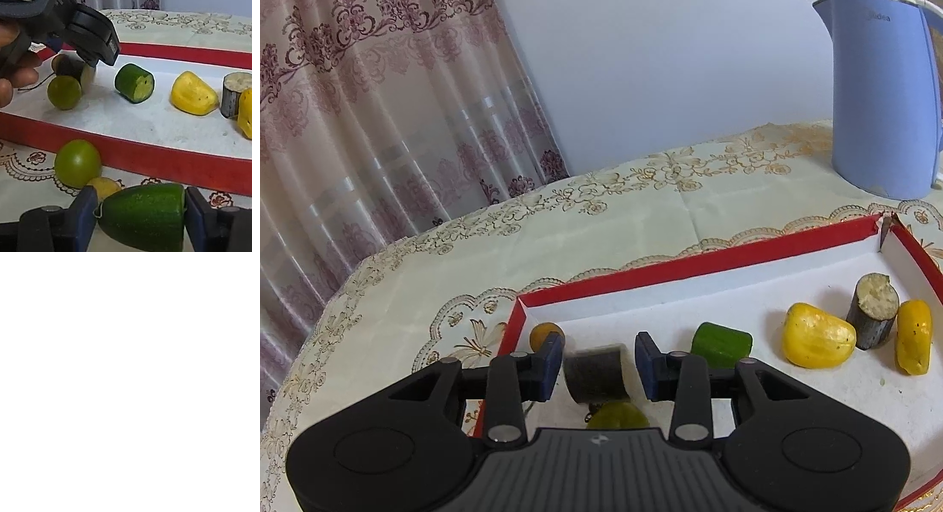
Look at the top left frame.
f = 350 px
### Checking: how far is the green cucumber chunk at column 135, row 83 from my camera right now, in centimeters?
33.9 cm

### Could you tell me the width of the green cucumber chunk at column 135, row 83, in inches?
1.6 in

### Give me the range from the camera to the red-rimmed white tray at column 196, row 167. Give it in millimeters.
233 mm

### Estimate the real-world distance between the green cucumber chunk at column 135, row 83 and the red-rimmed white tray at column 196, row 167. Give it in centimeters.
13.3 cm

